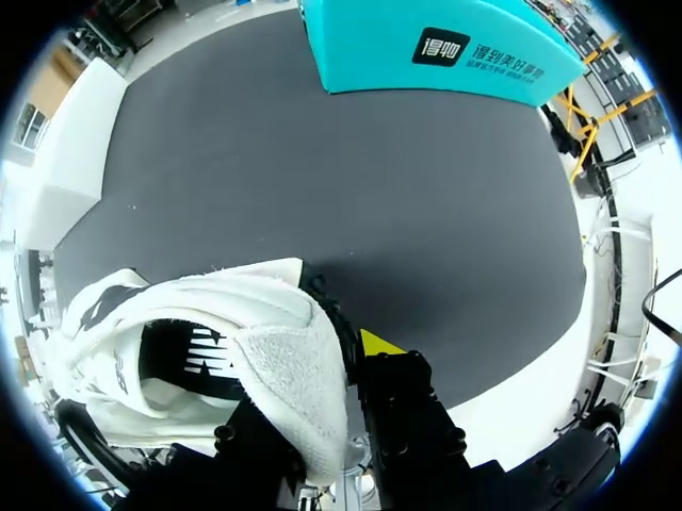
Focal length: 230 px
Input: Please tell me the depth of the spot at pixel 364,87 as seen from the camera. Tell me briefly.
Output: The depth is 8.5 inches.
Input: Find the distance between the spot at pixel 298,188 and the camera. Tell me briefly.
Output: That's 8.4 inches.
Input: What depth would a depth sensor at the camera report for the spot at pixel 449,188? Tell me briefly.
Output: Around 8.6 inches.
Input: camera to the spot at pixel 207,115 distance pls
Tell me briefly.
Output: I'd say 8.5 inches.
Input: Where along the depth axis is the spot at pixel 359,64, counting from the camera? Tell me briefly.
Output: That's 6.8 inches.
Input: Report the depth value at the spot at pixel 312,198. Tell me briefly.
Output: Close to 8.4 inches.
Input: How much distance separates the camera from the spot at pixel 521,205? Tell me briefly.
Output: Somewhere near 8.7 inches.
